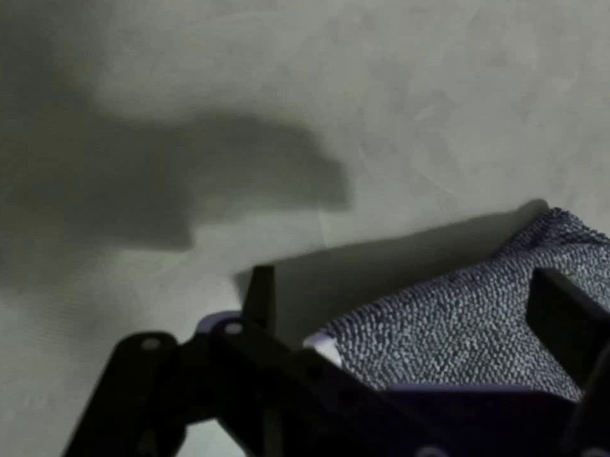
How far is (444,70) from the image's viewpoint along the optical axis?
24.2 centimetres

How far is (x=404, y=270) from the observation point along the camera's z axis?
0.241 meters

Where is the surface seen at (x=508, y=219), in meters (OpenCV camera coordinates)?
(0.118, -0.005, 0.267)

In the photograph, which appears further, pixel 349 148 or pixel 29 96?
pixel 349 148

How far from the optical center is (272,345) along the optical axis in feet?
0.351

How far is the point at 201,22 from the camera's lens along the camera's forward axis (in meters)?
0.194

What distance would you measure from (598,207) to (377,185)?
168 millimetres

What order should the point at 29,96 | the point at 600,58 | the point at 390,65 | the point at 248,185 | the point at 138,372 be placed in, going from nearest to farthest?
the point at 138,372
the point at 29,96
the point at 248,185
the point at 390,65
the point at 600,58

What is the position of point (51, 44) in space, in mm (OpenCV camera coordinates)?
(-93, -67, 174)

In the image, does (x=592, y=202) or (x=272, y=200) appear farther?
(x=592, y=202)

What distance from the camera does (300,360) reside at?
0.095m

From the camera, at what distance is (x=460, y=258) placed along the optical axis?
255 mm

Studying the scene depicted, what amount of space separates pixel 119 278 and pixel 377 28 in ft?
0.538

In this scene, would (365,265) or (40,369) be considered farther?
(365,265)

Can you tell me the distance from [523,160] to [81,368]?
0.817ft

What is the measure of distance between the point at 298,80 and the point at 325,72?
0.014 metres

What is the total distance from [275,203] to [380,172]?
0.058 metres

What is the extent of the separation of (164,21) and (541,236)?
0.218 metres

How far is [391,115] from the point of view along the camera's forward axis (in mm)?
232

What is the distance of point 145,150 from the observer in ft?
0.618

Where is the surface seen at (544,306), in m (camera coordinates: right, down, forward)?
(0.077, 0.025, 0.147)

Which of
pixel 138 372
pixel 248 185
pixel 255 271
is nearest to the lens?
pixel 138 372

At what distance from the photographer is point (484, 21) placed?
9.87 inches
